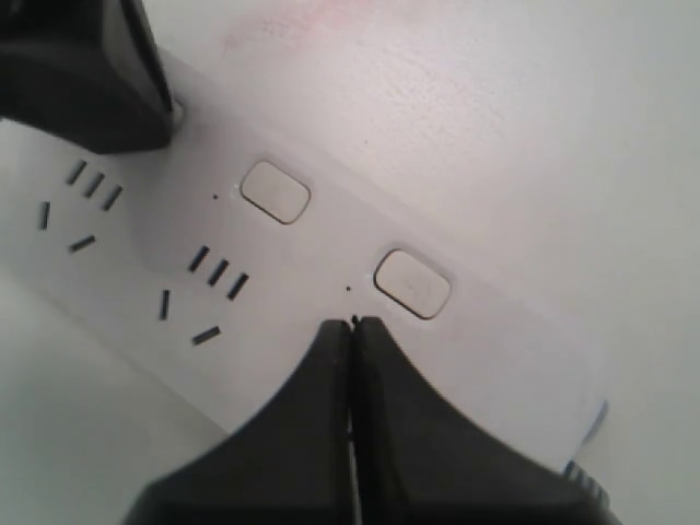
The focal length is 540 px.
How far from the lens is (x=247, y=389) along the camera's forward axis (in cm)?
15.1

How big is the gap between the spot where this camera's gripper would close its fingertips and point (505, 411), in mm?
46

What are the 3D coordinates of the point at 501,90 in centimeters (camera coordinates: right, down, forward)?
(4.5, -4.3, 15.8)

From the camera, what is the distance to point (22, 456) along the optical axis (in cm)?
16.1

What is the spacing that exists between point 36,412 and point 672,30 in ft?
0.705

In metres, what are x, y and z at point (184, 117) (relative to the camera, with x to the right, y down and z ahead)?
(-0.049, -0.036, 0.163)

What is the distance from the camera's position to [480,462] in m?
0.064

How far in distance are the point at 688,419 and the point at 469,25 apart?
0.407ft

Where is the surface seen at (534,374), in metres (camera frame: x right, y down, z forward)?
(0.049, 0.036, 0.142)

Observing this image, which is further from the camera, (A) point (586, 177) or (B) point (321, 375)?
(A) point (586, 177)

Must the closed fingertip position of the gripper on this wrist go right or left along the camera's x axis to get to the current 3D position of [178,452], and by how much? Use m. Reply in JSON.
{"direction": "left", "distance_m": 0.050}

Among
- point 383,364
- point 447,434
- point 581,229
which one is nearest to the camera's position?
point 447,434

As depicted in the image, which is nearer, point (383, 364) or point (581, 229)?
point (383, 364)

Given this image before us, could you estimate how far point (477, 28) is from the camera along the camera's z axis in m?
0.161

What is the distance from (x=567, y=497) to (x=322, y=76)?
137 millimetres

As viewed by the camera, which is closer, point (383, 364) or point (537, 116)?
point (383, 364)

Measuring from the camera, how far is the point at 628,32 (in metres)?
0.155

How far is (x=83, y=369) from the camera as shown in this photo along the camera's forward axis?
162 millimetres

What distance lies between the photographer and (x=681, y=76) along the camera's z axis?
0.152 meters

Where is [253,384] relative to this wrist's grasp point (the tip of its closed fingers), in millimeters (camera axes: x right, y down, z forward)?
(-28, 9, 32)

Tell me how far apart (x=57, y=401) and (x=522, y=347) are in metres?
0.135

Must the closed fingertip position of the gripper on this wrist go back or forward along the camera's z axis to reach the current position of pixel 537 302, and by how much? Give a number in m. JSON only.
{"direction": "forward", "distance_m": 0.028}

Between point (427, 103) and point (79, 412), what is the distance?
0.451ft

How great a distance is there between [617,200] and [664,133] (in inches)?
0.89

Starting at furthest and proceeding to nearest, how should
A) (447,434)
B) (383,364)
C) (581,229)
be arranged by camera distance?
(581,229) → (383,364) → (447,434)

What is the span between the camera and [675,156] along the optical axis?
150mm

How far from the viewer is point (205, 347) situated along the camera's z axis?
15.5 cm
